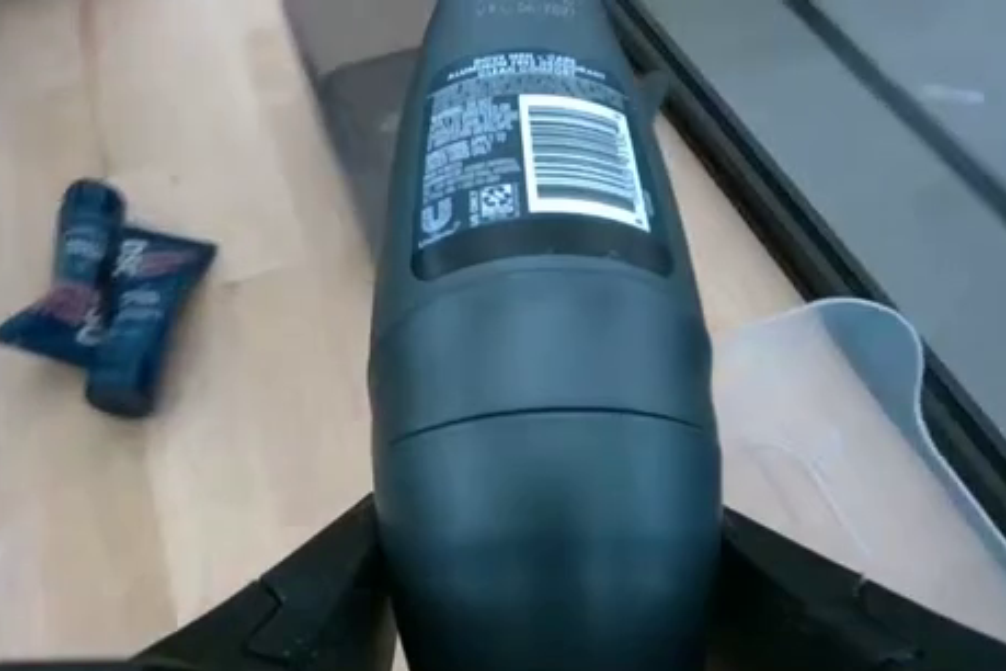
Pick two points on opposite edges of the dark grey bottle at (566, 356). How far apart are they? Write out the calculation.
True size: about 4.4 cm
Opposite edges: (370, 368), (709, 349)
Size in the image = sqrt((709 - 370)^2 + (368 - 349)^2) = 340 px
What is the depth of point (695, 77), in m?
0.411
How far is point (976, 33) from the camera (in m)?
1.503
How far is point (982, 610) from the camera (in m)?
0.263
